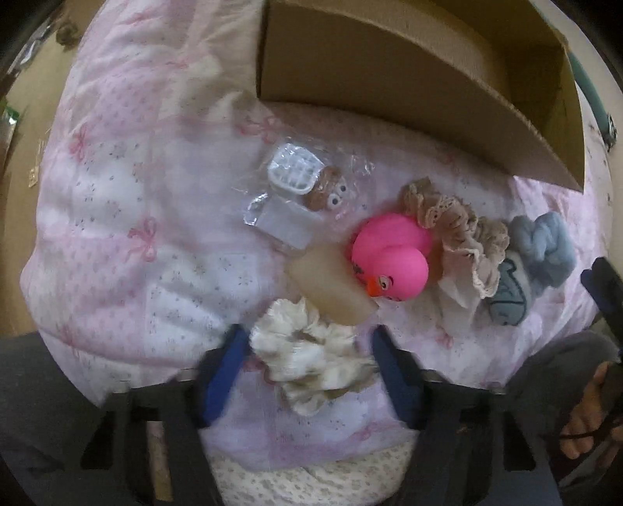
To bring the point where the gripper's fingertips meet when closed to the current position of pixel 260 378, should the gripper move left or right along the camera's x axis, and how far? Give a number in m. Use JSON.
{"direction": "left", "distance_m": 0.024}

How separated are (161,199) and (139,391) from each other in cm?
9.2

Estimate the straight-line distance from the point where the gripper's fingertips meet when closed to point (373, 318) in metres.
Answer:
0.04

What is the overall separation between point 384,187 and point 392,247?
44mm

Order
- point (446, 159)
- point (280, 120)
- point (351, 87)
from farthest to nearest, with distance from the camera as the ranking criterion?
point (446, 159) > point (280, 120) > point (351, 87)

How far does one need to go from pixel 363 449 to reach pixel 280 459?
0.06m

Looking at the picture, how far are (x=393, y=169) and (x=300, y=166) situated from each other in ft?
0.21

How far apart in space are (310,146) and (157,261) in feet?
0.34

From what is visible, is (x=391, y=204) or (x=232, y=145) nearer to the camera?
(x=232, y=145)

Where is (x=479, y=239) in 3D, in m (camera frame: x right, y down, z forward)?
(0.107, -0.016, 0.123)

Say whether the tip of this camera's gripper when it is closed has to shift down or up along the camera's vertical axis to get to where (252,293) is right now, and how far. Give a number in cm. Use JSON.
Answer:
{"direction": "up", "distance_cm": 2.0}

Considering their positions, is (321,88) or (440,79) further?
(321,88)

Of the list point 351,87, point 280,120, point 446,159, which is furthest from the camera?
point 446,159

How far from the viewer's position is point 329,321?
0.11 metres

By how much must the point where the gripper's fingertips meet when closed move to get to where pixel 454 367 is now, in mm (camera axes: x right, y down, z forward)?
(114, 45, 19)

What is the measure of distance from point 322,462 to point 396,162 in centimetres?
21.1

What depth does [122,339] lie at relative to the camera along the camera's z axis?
0.312 ft

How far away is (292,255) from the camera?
12.3 cm

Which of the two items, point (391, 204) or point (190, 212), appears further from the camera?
point (391, 204)

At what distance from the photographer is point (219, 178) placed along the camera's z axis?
0.11 meters

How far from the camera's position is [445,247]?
0.11 metres

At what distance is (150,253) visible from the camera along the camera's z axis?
106mm

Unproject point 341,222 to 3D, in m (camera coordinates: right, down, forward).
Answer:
(0.018, -0.023, 0.127)

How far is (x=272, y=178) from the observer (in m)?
0.10

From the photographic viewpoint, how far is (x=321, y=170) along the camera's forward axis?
0.368ft

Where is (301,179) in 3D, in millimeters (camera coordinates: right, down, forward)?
(-4, -40, 108)

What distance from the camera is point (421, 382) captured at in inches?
2.83
